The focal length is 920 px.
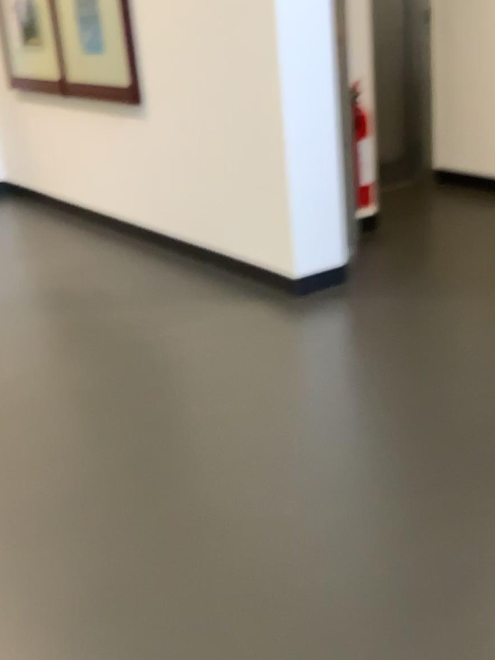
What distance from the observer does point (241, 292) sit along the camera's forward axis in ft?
14.3

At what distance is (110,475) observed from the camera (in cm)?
284

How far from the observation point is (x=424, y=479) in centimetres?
265

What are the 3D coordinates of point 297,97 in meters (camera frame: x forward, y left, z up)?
(3.97, -0.22, 1.02)

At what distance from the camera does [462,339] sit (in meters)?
3.64

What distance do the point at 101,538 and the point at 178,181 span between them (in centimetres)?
266

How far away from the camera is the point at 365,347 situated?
363cm

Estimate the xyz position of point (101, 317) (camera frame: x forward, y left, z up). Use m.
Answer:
(4.18, 0.66, 0.06)

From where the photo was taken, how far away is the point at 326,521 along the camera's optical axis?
8.16 feet

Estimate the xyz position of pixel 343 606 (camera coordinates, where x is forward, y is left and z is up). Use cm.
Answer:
(215, -23, -65)

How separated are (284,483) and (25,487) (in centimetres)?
78

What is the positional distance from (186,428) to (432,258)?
6.87 ft

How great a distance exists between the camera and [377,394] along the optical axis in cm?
322

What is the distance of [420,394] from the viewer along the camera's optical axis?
3193 millimetres

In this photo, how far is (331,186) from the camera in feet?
14.3

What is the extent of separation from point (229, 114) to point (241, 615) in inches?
104
